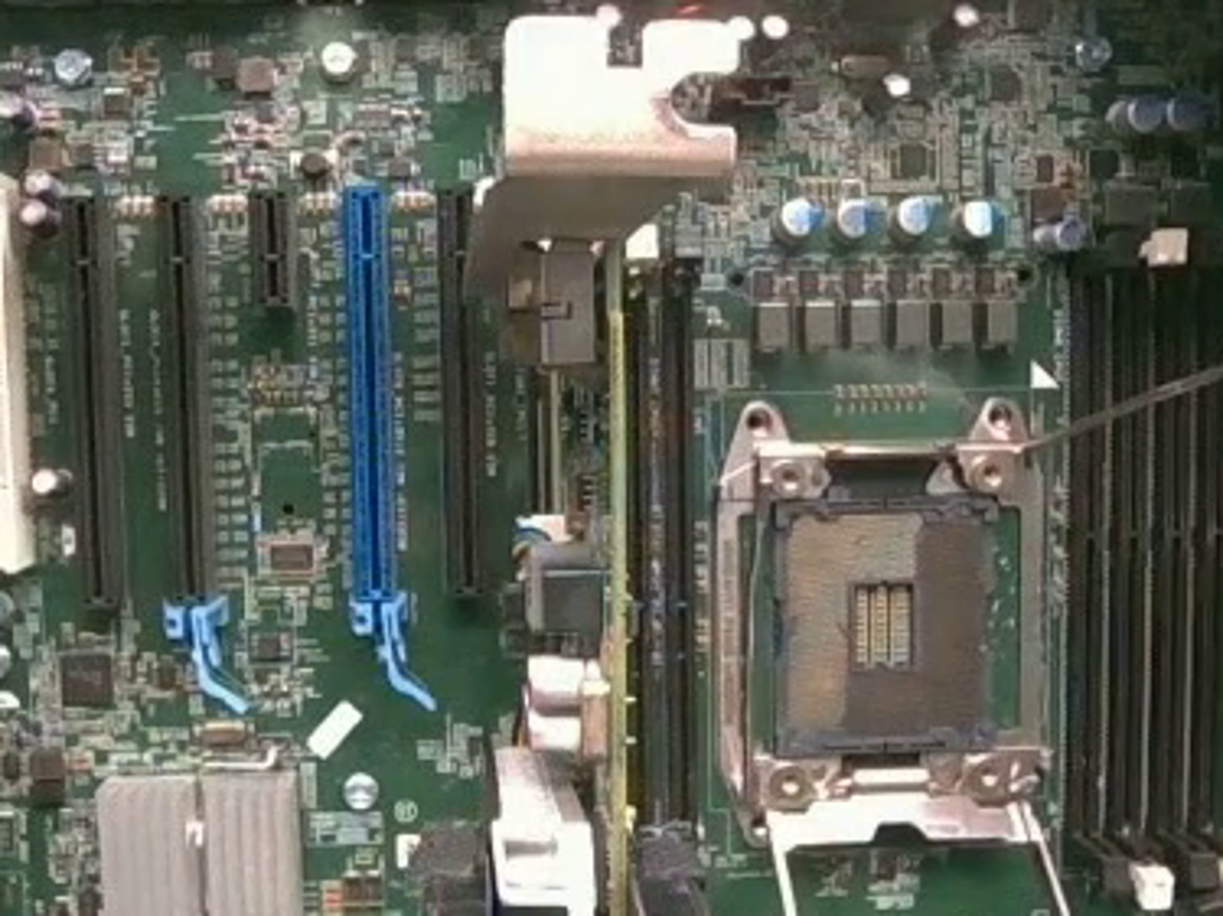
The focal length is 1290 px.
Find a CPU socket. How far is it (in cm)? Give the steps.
Position in the image: (875, 607)
Opposite edges: (875, 446), (882, 830)
Span in pixels = sqrt((882 - 875)**2 + (830 - 446)**2) = 384 px
True span ~ 8.6 cm
Depth = focal length * true span / span in pixels = 1290 * 8.6 / 384 = 28.9 cm
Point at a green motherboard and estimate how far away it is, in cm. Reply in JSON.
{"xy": [256, 516], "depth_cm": 29.0}
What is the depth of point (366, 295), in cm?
28.0
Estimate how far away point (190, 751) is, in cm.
29.2
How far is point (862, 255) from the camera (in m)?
0.29
